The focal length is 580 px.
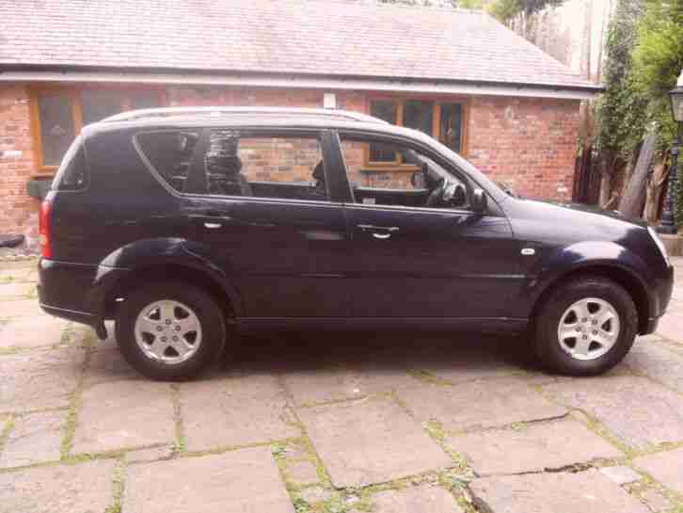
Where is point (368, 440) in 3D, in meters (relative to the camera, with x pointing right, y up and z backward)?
(0.15, -1.01, -3.19)

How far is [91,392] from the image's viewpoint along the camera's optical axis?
3822 mm

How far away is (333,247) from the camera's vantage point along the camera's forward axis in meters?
3.83

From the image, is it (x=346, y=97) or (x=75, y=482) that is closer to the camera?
(x=75, y=482)

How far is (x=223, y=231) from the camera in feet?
12.4

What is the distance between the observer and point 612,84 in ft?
39.2

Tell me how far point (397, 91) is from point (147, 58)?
4359 millimetres

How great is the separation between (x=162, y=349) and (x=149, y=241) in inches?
29.1

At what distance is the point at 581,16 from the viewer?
1288cm

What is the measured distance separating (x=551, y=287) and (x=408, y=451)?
1.65m

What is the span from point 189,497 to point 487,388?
209cm

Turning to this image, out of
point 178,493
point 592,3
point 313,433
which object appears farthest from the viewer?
point 592,3

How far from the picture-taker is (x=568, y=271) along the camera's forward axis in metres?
3.92

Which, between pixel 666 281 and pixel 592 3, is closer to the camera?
pixel 666 281

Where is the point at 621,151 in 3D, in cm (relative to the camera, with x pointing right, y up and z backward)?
(570, 215, -1181)

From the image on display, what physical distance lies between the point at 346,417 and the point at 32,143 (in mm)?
8084

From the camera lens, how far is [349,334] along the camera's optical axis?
500 centimetres

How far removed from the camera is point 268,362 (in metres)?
4.34

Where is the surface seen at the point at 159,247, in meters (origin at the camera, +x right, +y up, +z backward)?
(-1.17, 0.06, -3.74)

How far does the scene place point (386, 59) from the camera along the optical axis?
10930 mm

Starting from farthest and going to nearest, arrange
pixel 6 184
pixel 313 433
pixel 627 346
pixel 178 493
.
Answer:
pixel 6 184, pixel 627 346, pixel 313 433, pixel 178 493

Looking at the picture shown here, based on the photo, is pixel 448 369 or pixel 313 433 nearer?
pixel 313 433

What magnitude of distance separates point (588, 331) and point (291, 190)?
2274 mm
